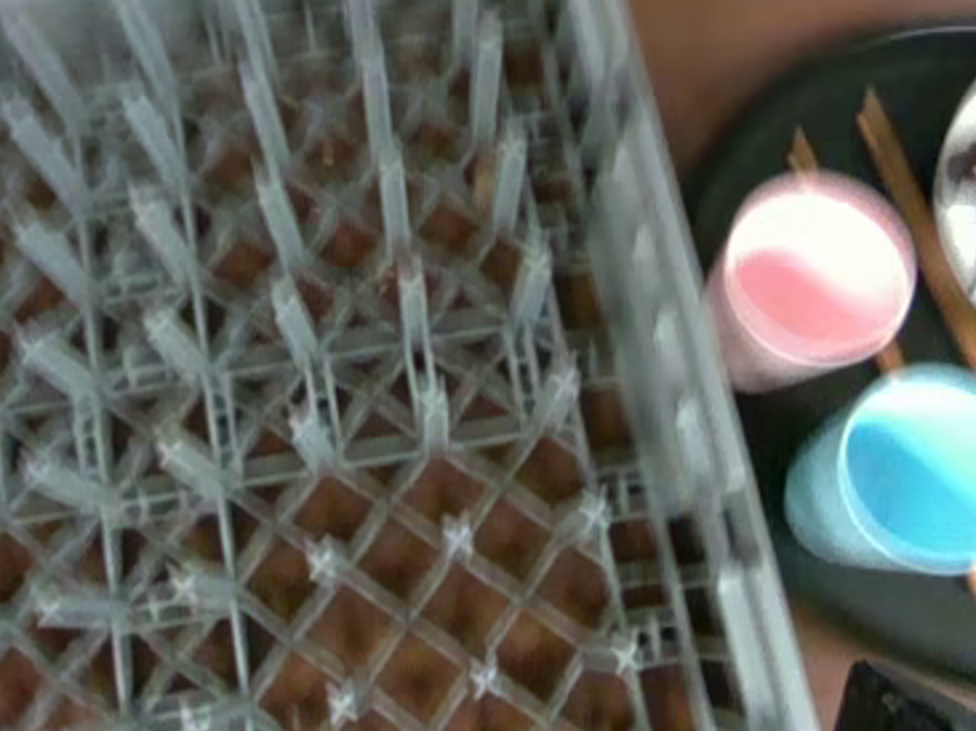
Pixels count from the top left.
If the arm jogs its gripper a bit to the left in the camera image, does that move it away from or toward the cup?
away from
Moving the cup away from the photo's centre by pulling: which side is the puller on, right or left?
right
